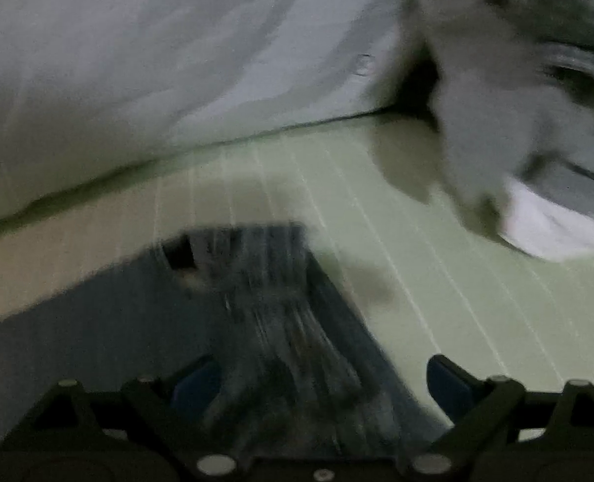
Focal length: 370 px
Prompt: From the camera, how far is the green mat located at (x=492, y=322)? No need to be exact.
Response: Estimated at 23 cm.

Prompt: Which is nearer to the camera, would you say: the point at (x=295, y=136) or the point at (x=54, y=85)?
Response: The point at (x=54, y=85) is nearer.

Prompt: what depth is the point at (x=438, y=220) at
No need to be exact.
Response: That's 31 cm.

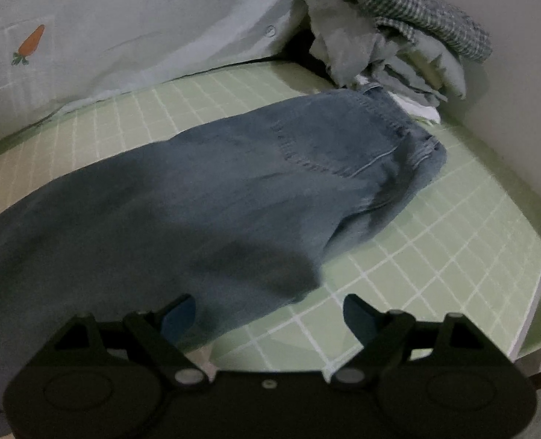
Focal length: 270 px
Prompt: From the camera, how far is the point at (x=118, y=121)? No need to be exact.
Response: Estimated at 36 cm.

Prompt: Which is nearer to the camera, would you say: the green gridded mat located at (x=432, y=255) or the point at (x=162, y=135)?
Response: The green gridded mat located at (x=432, y=255) is nearer.

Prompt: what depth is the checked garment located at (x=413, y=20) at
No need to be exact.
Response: That's 27 cm.

